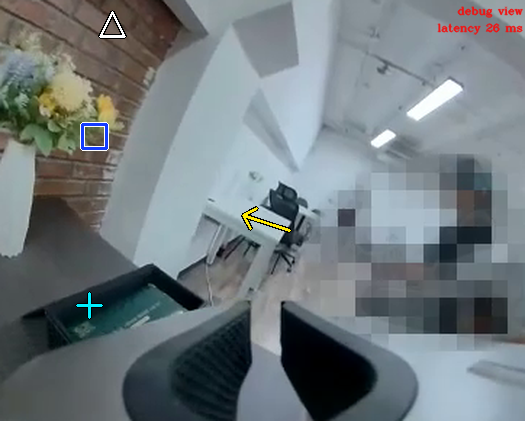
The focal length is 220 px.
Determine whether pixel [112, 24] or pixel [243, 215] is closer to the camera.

pixel [112, 24]

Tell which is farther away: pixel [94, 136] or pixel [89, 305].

pixel [94, 136]

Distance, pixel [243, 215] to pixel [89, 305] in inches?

46 inches

